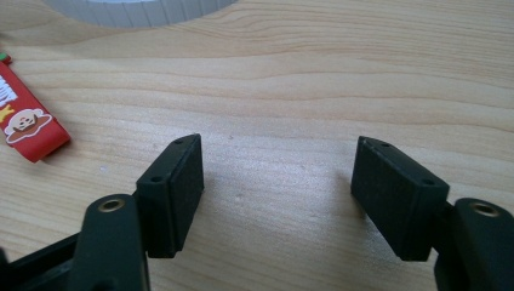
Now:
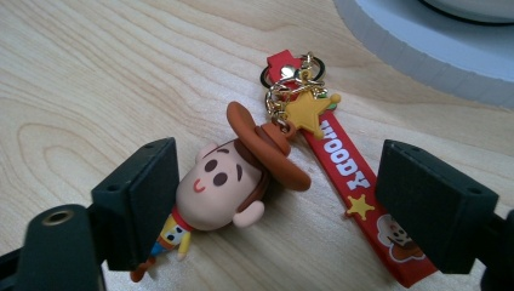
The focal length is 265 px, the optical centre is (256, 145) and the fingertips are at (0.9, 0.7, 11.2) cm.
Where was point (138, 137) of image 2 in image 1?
out of view
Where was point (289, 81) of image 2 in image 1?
out of view
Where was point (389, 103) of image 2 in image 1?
[64, 45]
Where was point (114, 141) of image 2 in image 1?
out of view
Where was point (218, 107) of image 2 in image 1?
out of view
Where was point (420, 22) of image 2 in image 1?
out of view
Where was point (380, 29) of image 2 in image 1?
out of view
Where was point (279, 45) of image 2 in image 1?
out of view
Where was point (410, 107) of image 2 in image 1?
[81, 43]
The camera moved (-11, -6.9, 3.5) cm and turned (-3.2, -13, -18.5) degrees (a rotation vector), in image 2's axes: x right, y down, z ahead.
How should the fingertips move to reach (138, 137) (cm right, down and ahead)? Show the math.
In image 1: out of view, so can't triangulate
Estimated depth: about 12.2 cm
Right of the camera = (x - centre x) * depth / focal length = (138 - 256) * 12.2 / 265 = -5.4 cm
Down from the camera = (y - centre y) * depth / focal length = (137 - 145) * 12.2 / 265 = -0.4 cm
Offset = (right, down, depth) - fingertips = (-5.4, -0.4, 12.2) - (0.9, 0.7, 11.2) = (-6.3, -1.1, 1.0) cm
Between the fingers? no
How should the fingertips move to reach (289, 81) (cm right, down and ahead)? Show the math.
In image 1: out of view, so can't triangulate
Estimated depth: about 12.0 cm
Right of the camera = (x - centre x) * depth / focal length = (289 - 256) * 12.0 / 265 = 1.5 cm
Down from the camera = (y - centre y) * depth / focal length = (81 - 145) * 12.0 / 265 = -2.9 cm
Offset = (right, down, depth) - fingertips = (1.5, -2.9, 12.0) - (0.9, 0.7, 11.2) = (0.6, -3.6, 0.8) cm
Between the fingers? no
